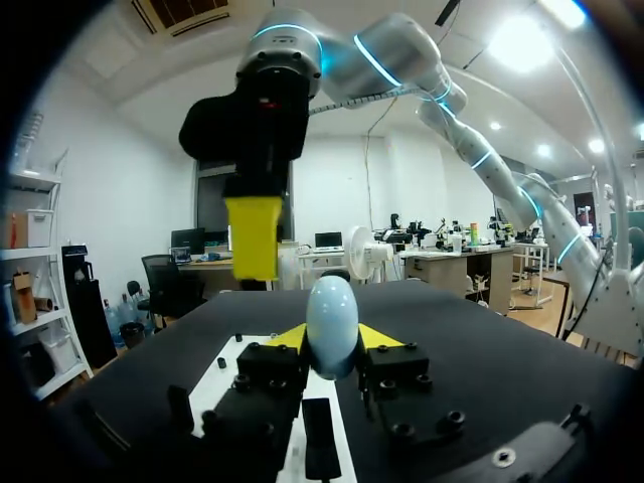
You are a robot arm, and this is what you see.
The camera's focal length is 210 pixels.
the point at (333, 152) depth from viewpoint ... 2.77 m
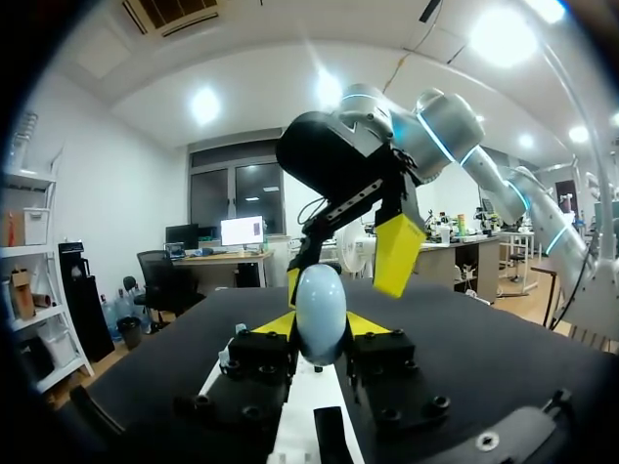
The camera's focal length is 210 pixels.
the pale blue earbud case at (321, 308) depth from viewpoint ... 0.09 m
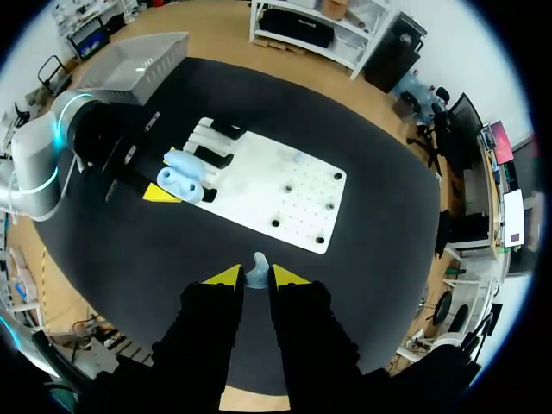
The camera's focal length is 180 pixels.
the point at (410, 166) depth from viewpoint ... 0.35 m
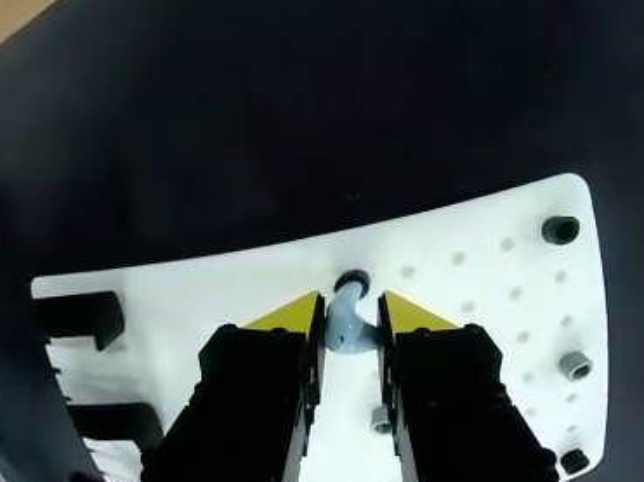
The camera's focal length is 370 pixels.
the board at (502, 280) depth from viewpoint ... 0.13 m
